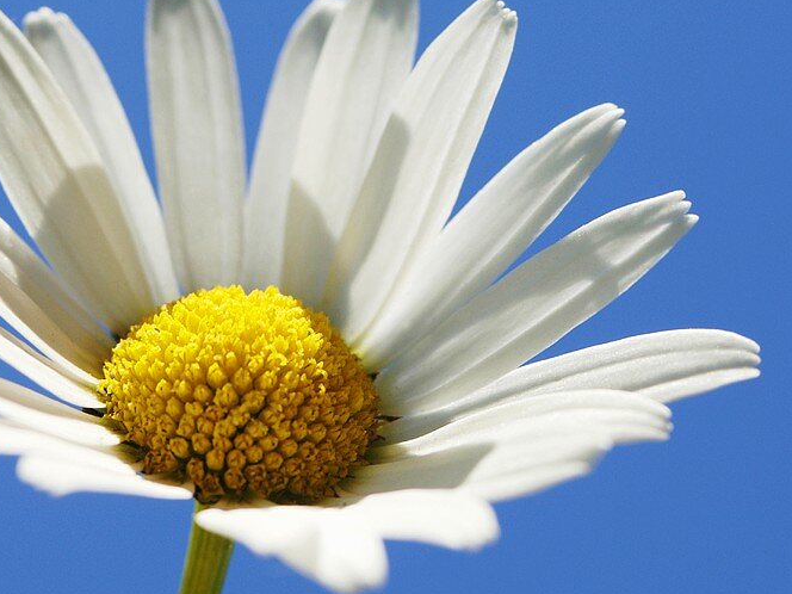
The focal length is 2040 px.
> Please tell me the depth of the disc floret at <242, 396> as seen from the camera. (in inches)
It's 4.2 inches away.
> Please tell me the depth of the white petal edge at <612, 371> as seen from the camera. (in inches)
It's 4.2 inches away.
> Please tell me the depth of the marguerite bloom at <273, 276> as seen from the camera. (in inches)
It's 4.7 inches away.
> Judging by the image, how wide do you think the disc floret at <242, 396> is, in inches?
Probably around 0.6 inches.
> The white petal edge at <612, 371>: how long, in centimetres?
Maybe 2.0 centimetres.
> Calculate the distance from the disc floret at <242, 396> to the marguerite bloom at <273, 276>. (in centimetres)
It's about 1.4 centimetres.
